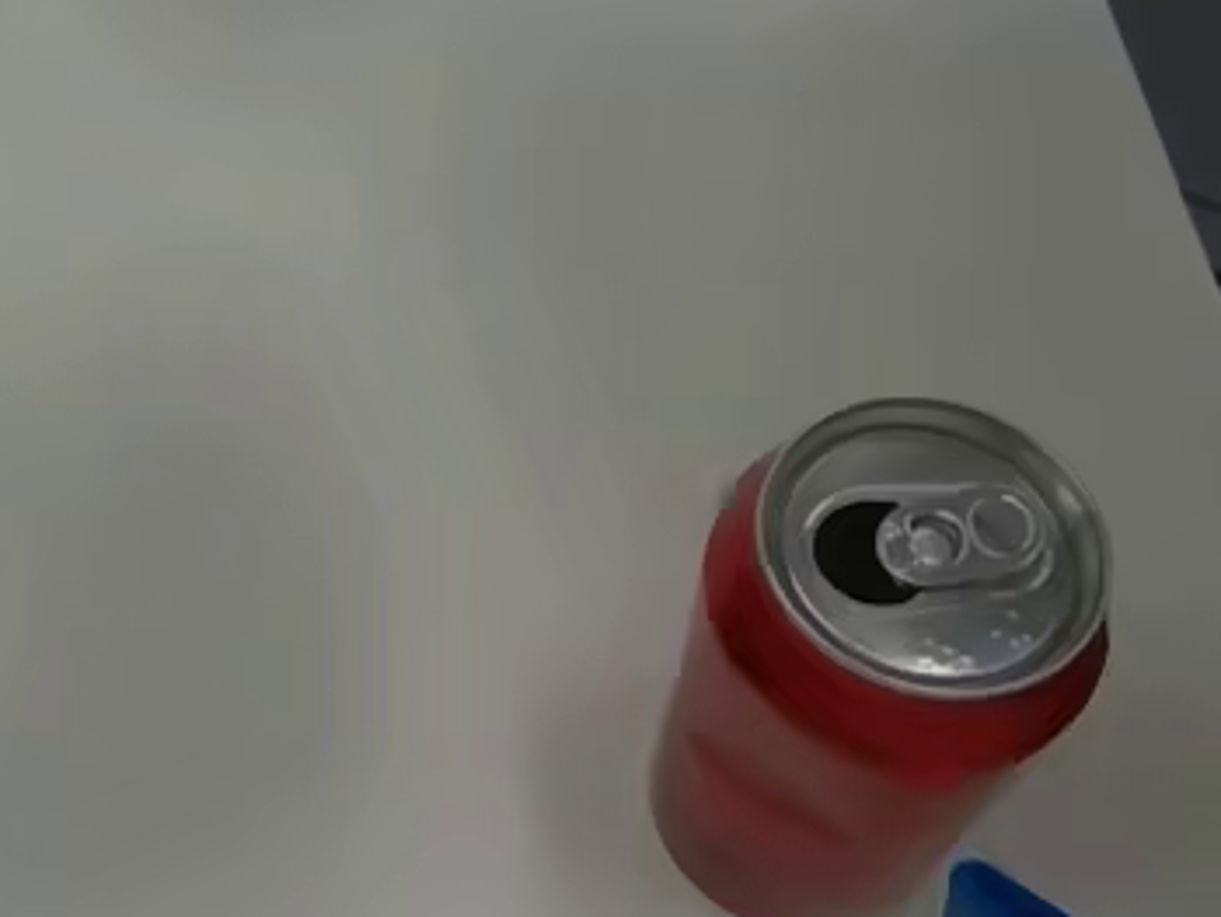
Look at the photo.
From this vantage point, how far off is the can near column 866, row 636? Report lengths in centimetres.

20.9 centimetres

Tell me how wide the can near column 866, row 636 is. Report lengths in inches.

2.4 inches

